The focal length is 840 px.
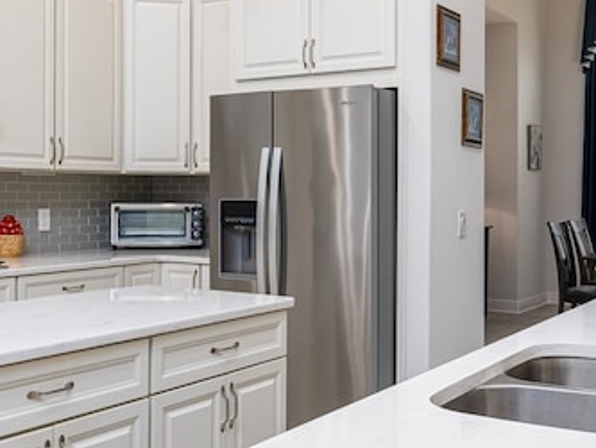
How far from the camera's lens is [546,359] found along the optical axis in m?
1.96

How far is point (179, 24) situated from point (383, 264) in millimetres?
2021

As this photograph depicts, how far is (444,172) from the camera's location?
4.18m

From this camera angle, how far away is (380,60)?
13.4 feet

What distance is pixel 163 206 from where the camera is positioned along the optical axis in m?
4.89

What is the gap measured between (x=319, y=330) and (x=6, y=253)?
5.88ft

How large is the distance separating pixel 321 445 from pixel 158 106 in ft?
13.1

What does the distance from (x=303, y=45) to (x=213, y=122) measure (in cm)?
60

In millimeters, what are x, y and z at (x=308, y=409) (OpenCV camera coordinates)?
(51, 877, 3994)

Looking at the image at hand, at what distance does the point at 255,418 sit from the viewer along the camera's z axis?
8.72ft

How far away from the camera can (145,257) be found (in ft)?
15.2

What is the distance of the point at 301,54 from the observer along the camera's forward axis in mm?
4303

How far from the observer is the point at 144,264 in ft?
15.2

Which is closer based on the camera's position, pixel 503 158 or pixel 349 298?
pixel 349 298

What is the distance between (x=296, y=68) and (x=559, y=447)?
3.38 m

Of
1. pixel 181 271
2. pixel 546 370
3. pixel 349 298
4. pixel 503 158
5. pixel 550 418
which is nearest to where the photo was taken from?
pixel 550 418

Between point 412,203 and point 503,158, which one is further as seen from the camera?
point 503,158

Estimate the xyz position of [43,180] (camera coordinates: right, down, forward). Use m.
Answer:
(-1.48, -0.26, 4.92)

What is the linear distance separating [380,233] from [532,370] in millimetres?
2000

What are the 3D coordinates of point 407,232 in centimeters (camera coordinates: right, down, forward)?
(53, 4, 407)

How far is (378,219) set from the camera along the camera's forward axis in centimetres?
390

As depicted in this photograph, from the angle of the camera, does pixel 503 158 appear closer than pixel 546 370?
No

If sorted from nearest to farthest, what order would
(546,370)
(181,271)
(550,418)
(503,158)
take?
(550,418)
(546,370)
(181,271)
(503,158)
